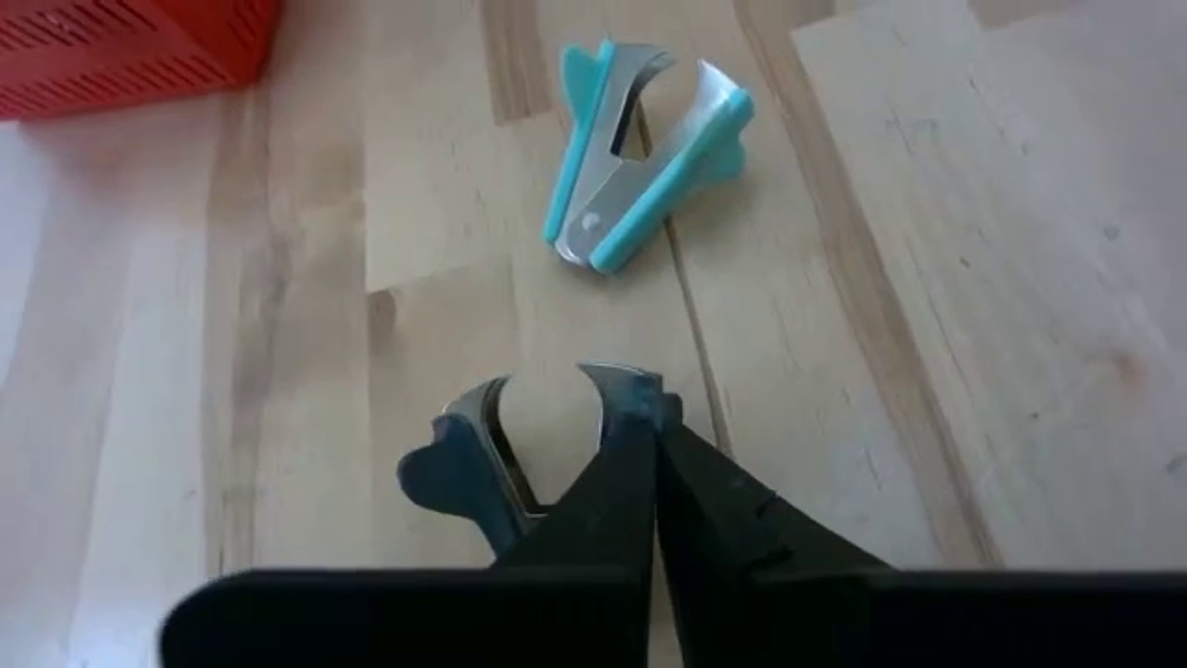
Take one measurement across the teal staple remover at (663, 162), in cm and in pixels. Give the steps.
Real span: about 4.3 cm
Endpoints: (565, 152), (738, 170)
Apparent span = sqrt((738 - 565)^2 + (170 - 152)^2) = 174 px
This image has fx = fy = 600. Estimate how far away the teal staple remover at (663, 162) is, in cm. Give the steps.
Depth = focal length * real span / apparent span = 600 * 4.3 / 174 = 14.8 cm
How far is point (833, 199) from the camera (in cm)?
14.3
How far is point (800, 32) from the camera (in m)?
0.16
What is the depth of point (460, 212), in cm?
16.9
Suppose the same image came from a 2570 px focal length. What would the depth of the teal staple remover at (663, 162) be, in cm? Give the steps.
Depth = focal length * real span / apparent span = 2570 * 4.3 / 174 = 63.5 cm
